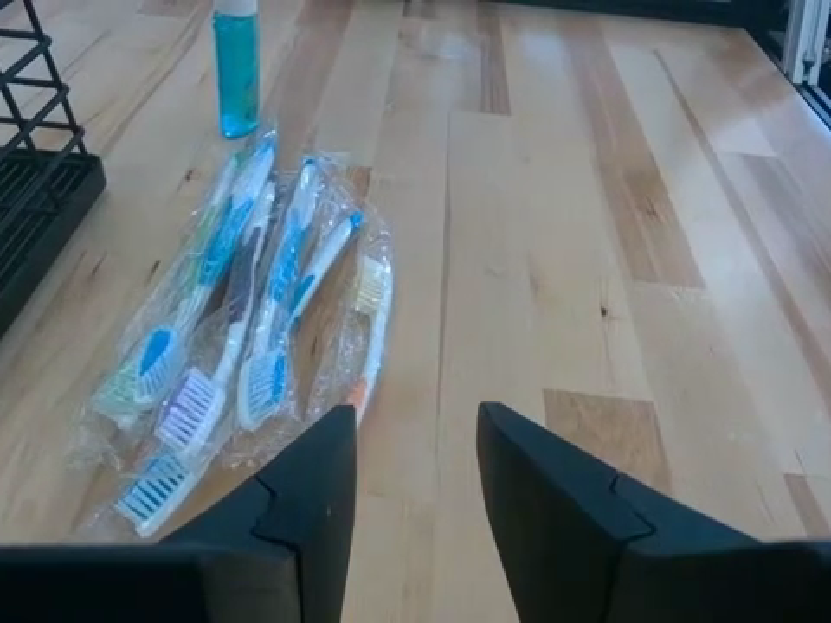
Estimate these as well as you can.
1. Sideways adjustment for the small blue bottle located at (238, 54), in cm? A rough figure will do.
8 cm to the left
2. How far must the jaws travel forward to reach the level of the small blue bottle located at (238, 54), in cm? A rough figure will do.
24 cm
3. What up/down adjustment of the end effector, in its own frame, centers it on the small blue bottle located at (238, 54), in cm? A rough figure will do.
9 cm up
